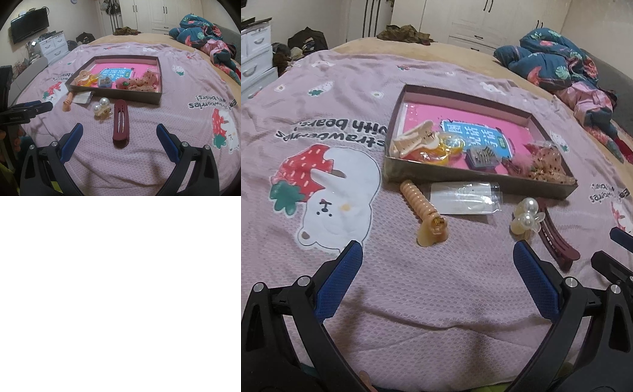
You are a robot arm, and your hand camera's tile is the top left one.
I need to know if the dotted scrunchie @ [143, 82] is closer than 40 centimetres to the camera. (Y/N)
Y
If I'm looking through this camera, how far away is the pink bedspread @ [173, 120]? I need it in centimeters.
17.4
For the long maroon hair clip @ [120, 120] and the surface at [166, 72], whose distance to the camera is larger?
surface at [166, 72]
